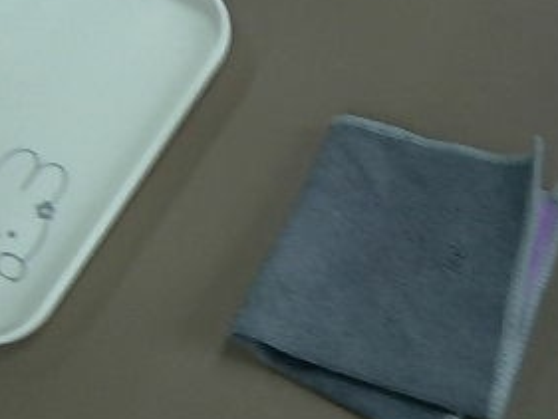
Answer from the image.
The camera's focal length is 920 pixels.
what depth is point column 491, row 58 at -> Roughly 18.1 inches.
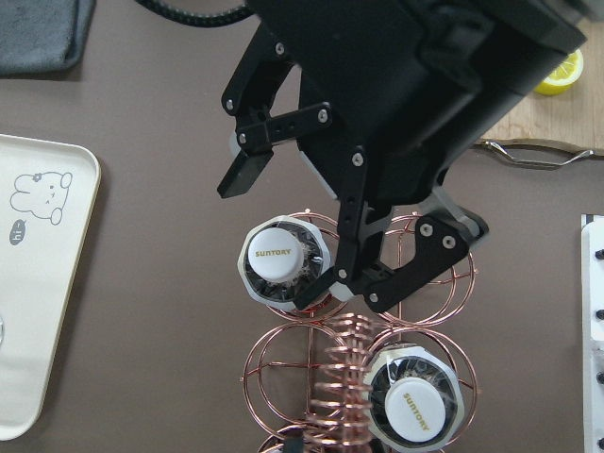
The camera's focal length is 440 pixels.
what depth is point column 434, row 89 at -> Roughly 5.1 inches.
